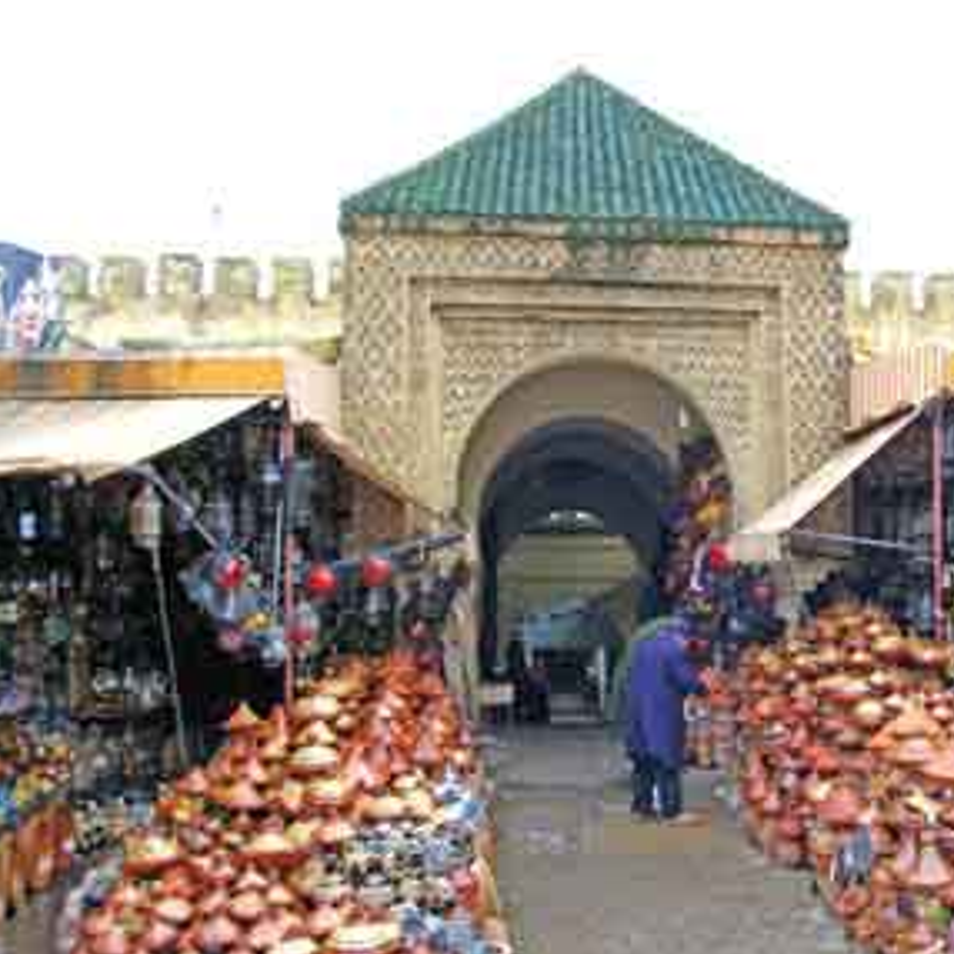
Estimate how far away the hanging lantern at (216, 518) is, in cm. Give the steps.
Opposite edges: (209, 496), (232, 537)
Real span ≈ 28.1 cm
Span in pixels = √((232 − 209)² + (537 − 496)²) = 47 px
Focal length ≈ 1500 px
Distance = focal length × real span / span in pixels = 1500 × 28.1 / 47 = 896.8 cm
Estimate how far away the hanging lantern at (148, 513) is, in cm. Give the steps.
Opposite edges: (147, 483), (146, 550)
Real span ≈ 33.6 cm
Span in pixels = √((147 − 146)² + (550 − 483)²) = 67 px
Distance = focal length × real span / span in pixels = 1500 × 33.6 / 67 = 752.2 cm
